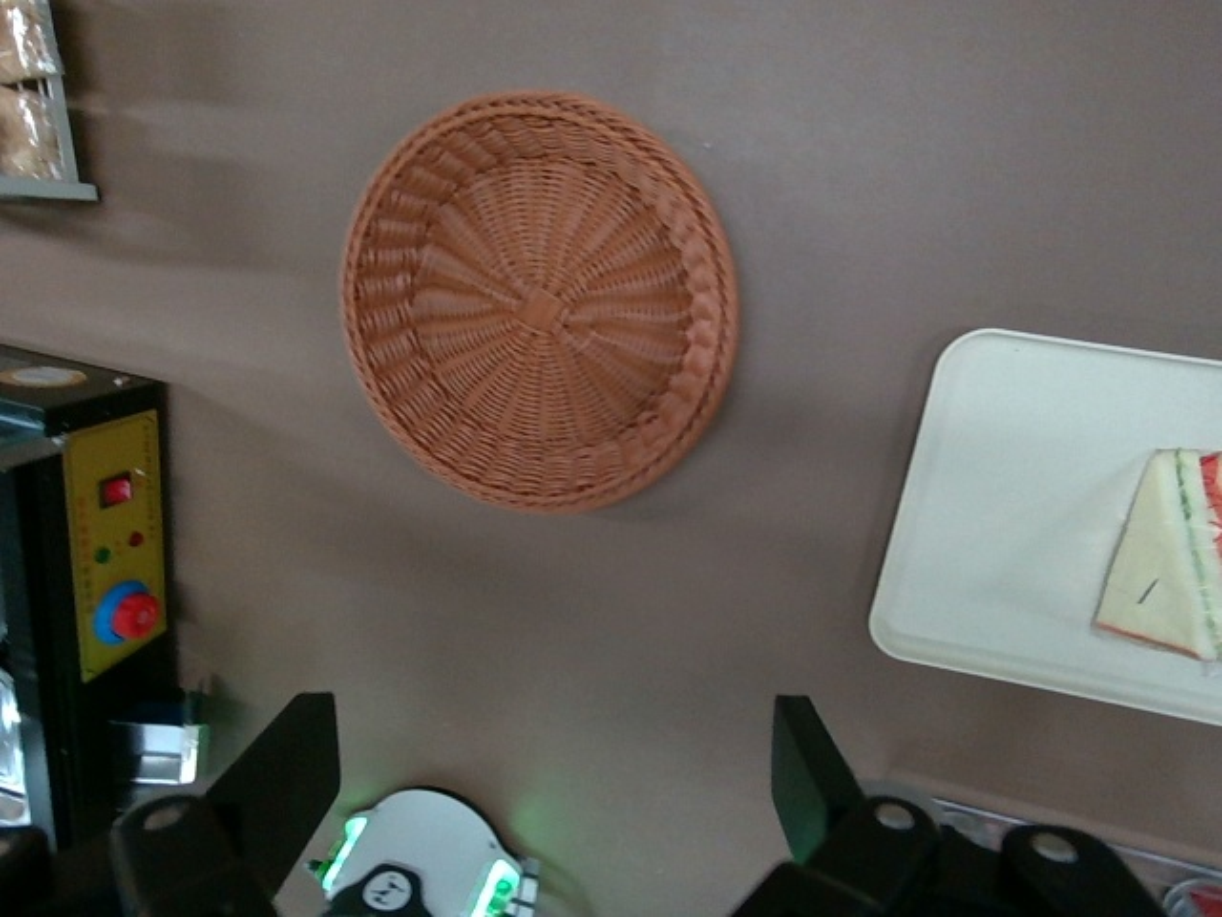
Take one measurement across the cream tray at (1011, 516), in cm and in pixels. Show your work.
Real size ~ 26.6 cm
Edge pixels: (1041, 687), (1113, 346)
Apparent size = sqrt((1113 - 1041)**2 + (687 - 346)**2) = 349 px
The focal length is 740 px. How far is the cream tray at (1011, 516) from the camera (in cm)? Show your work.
Depth = focal length * real size / apparent size = 740 * 26.6 / 349 = 56.4 cm
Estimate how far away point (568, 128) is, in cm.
49.0
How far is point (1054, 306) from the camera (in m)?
0.500
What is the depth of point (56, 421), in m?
0.556
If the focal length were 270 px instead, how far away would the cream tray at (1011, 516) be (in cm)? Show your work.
Depth = focal length * real size / apparent size = 270 * 26.6 / 349 = 20.6 cm
